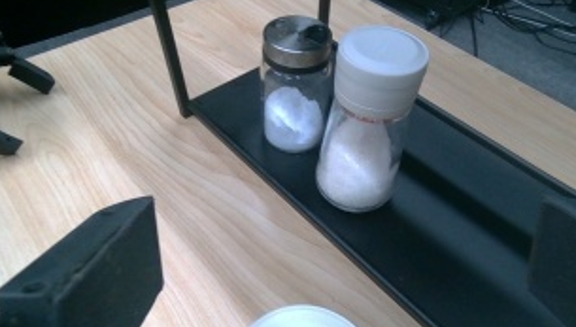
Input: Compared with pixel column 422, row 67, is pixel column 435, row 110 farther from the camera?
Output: Yes
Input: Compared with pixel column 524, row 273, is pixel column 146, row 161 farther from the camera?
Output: Yes
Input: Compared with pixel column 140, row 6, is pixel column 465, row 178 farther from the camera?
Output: No
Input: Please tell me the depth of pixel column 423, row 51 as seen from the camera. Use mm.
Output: I'd estimate 243 mm.
